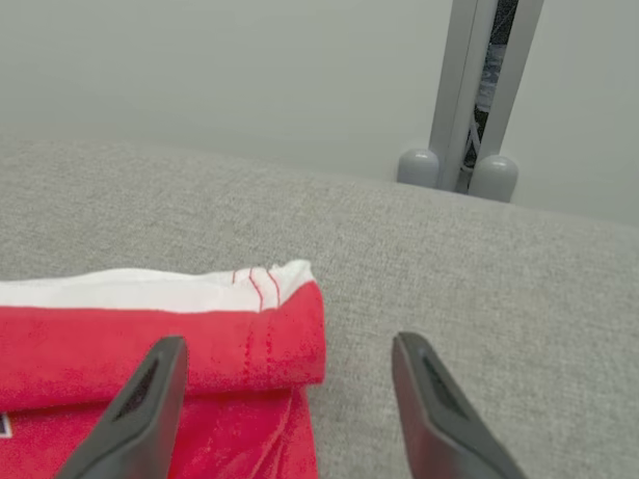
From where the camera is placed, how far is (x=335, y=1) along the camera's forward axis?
473 millimetres

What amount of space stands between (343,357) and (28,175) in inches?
7.20

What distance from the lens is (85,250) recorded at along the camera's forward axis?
7.24 inches

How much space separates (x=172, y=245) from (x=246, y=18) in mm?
380

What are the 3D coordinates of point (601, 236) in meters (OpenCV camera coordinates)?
(0.104, -0.001, 0.199)

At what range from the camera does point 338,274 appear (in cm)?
17.4

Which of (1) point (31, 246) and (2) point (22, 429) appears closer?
(2) point (22, 429)

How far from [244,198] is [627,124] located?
15.44 inches

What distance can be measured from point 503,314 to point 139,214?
0.462ft

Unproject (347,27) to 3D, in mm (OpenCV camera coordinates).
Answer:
(23, -186, 482)

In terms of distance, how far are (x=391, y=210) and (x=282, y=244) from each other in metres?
0.050

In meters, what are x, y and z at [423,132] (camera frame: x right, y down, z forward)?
(0.098, -0.102, 0.519)

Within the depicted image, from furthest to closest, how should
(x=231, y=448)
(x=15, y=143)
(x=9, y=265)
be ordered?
1. (x=15, y=143)
2. (x=9, y=265)
3. (x=231, y=448)

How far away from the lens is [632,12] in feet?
1.379

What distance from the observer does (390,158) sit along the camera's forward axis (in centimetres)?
54.5

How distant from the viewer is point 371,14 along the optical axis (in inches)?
18.52

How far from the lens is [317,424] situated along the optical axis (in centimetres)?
12.4

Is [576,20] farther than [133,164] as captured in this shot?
Yes

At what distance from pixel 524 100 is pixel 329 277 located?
37.9 centimetres

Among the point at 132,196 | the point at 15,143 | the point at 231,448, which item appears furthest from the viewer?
the point at 15,143

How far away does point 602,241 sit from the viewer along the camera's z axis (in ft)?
0.643

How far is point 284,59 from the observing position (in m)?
0.516

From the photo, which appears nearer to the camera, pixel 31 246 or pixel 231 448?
pixel 231 448
